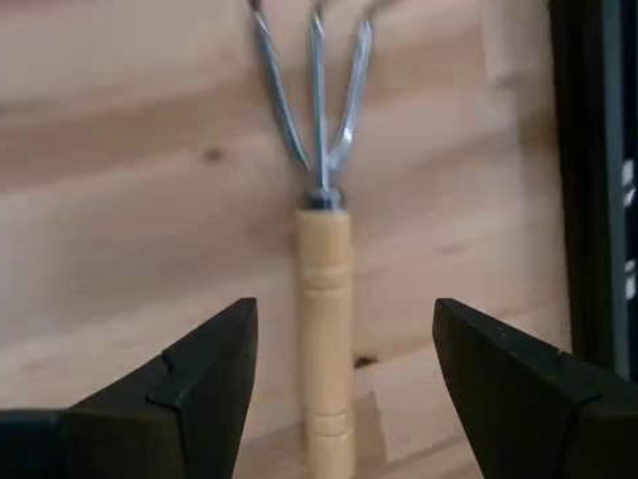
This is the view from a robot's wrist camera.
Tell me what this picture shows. A small three-pronged hand rake lies on a wooden surface, with two black gripper fingers near the bottom of the view.
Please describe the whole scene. A hand rake with three metal prongs and a pale wooden handle lies on a light wooden surface with visible knots. Two black gripper fingers reach in from the bottom corners, one on each side of the handle. Along the right edge there is a dark object that is only partly in view.
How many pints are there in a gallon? There are 8 pints in a gallon.
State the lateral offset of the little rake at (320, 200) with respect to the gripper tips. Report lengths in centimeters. From here, 0.8 centimeters to the left.
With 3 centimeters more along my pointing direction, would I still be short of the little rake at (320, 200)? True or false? true
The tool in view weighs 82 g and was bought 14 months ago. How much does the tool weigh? 82 g
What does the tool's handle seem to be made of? Light-coloured wood
